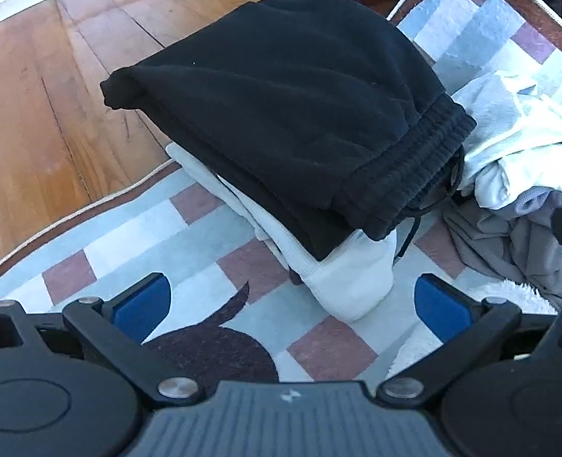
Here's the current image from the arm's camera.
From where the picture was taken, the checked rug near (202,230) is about 45.7 cm away.
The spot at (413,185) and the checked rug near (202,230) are 25.7 cm apart.
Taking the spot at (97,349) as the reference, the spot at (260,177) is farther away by 22.9 cm.
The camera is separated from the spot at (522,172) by 32.7 cm.
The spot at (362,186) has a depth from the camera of 29.3 cm.
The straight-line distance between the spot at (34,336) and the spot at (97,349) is 1.9 cm.
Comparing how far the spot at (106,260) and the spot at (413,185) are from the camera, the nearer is the spot at (413,185).
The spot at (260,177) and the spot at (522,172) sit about 25.9 cm from each other.
